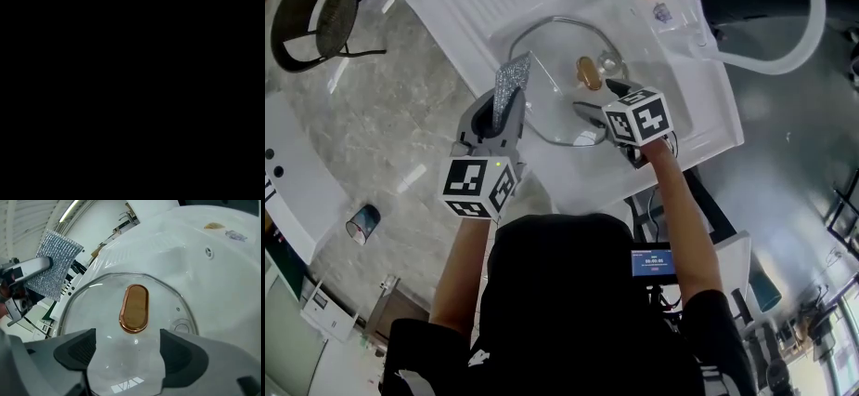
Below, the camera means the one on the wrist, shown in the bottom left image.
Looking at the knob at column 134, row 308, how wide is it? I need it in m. Approx. 0.035 m
